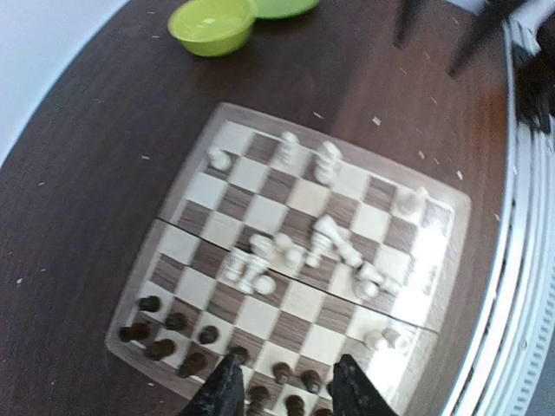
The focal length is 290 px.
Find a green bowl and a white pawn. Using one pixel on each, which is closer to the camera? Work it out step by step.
Green bowl: pixel (212, 28), depth ≈ 35.3 cm
White pawn: pixel (218, 158), depth ≈ 26.6 cm
Comparison: 26.6 < 35.3
Answer: white pawn
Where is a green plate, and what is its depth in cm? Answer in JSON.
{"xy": [270, 12], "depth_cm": 36.9}
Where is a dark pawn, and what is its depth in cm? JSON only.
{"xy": [159, 350], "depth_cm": 20.7}
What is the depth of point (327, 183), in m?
0.269
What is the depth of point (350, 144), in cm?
28.1
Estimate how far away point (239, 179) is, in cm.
27.3
